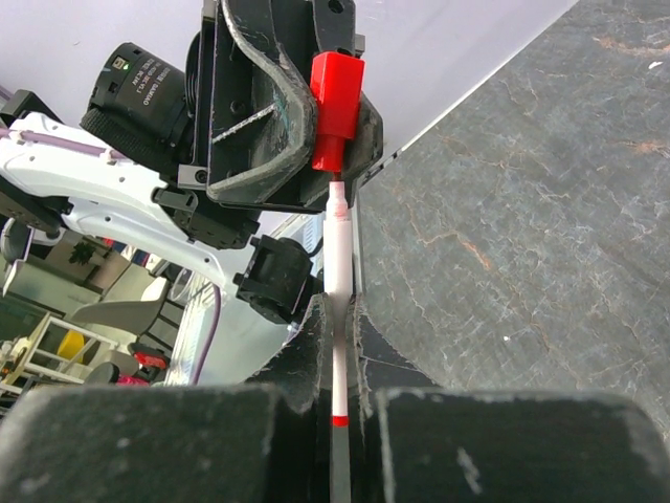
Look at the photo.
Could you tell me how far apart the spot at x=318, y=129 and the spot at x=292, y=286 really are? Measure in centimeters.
38.7
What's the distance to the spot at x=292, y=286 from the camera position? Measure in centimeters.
51.0
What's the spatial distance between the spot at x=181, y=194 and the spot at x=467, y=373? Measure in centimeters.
28.4
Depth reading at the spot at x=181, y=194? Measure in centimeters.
34.1
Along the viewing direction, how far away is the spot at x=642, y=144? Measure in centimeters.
37.7
